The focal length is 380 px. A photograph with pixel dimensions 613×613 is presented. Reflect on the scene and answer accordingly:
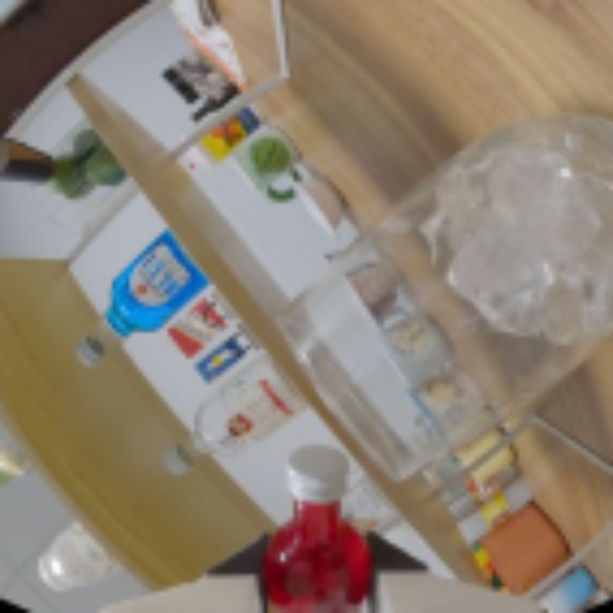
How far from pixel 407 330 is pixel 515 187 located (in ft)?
0.14

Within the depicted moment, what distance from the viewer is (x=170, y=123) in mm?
1949

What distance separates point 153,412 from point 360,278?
310 mm

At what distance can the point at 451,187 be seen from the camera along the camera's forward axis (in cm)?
8.6

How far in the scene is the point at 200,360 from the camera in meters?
2.04

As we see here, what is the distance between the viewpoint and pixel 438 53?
14.9 cm

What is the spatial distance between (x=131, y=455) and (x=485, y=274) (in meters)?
0.28

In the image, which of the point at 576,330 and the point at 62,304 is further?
the point at 62,304

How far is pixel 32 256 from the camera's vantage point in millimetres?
2011

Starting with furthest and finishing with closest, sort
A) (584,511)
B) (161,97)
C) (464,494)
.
(161,97) → (464,494) → (584,511)

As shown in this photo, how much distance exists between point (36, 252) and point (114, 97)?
113.8 cm

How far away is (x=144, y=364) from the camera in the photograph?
2.05 metres

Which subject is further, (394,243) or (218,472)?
(218,472)

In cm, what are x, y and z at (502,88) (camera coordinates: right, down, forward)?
(8.7, -10.2, 13.0)

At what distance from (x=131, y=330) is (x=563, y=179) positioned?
211mm

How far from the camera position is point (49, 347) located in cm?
25.5

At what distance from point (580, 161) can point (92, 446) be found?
0.31 metres

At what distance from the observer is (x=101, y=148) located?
0.570 feet

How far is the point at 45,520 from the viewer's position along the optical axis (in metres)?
1.31

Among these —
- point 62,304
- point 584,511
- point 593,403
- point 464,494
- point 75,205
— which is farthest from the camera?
point 464,494

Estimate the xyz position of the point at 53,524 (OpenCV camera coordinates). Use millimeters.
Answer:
(-1290, 1043, 1333)

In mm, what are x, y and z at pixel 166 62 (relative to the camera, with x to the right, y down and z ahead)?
(-885, -1619, 1919)

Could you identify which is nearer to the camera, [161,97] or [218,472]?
[218,472]
